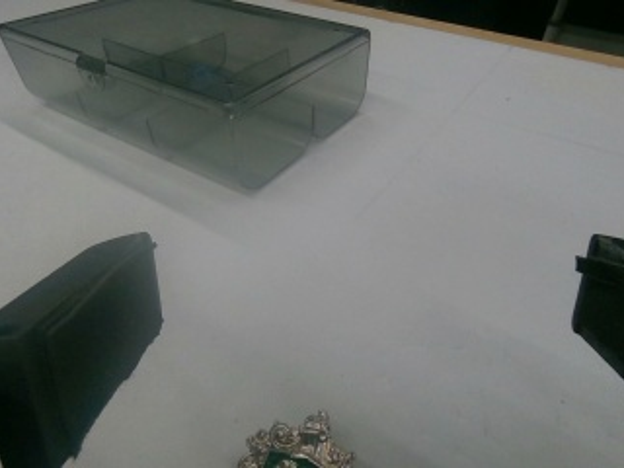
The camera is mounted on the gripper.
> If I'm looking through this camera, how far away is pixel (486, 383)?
13.7 cm.
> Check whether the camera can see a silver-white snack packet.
No.
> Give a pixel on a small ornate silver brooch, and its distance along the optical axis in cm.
(297, 449), 11.1 cm
